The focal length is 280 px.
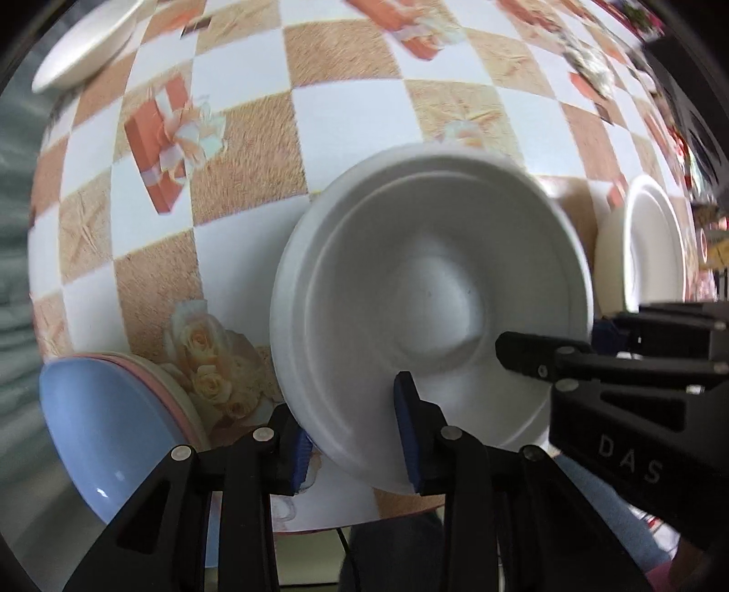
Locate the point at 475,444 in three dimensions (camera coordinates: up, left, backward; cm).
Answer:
(-3.9, -3.3, -6.7)

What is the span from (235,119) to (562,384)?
0.625 ft

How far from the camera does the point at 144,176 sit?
116mm

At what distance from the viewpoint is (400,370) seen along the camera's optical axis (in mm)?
129

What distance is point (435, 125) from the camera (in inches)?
5.10

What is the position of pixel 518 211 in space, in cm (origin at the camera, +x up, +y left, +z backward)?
(4.2, -6.8, -10.2)

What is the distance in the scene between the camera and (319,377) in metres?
0.094

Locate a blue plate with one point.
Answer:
(105, 423)

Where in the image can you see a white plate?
[86,41]

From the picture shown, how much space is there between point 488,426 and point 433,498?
0.085m

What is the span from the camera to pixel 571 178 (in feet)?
0.465

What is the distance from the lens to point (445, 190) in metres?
0.102

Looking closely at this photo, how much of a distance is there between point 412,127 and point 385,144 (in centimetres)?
2.0

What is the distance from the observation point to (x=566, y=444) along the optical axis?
0.202 ft

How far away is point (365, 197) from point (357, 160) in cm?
5.1

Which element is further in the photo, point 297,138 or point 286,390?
point 297,138

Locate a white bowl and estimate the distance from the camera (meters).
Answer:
(428,296), 0.129 meters

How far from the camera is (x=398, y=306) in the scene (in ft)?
0.421

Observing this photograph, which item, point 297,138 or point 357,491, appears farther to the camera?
point 357,491

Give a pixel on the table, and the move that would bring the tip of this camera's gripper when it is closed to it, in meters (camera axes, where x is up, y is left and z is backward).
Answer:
(237, 181), offset (0.099, 0.063, 0.007)

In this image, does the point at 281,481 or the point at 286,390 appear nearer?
the point at 281,481
